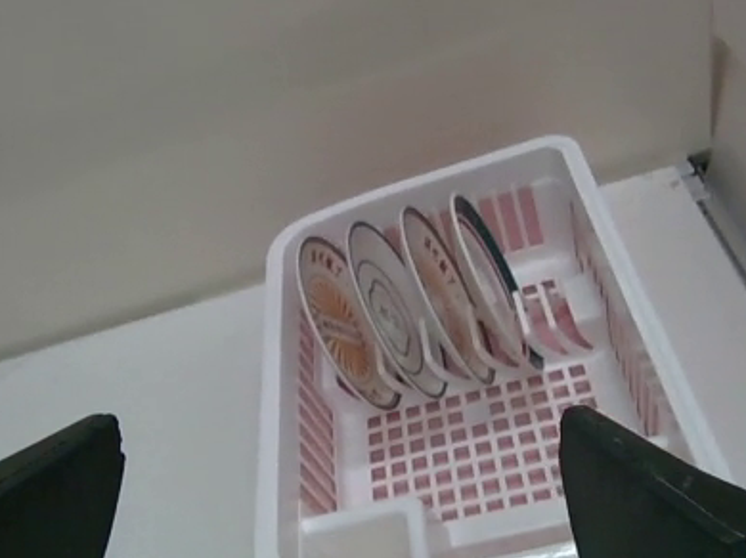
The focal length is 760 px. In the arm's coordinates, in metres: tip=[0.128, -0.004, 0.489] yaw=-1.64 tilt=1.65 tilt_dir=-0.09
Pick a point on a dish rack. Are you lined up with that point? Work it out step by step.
Dish rack: pixel (414, 516)
Spot straight below the gripper: below the image
Gap right in the image ≈ -0.084 m
Gap up in the image ≈ 0.199 m
Image right, in the arm's axes = (cos(yaw), sin(yaw)) = (cos(-1.64), sin(-1.64)) = (-0.069, -0.998)
Image up, in the arm's axes = (-sin(yaw), cos(yaw)) = (0.998, -0.069)
Move = gap right × image right + gap up × image up = -0.084 × (-0.069, -0.998) + 0.199 × (0.998, -0.069) = (0.204, 0.070) m
New position = tip + move = (0.128, -0.004) + (0.204, 0.070) = (0.332, 0.066) m
Length of the move = √(0.204² + 0.070²) = 0.216 m
Lined up (within 0.02 m)? 0.216 ≥ 0.02, so no
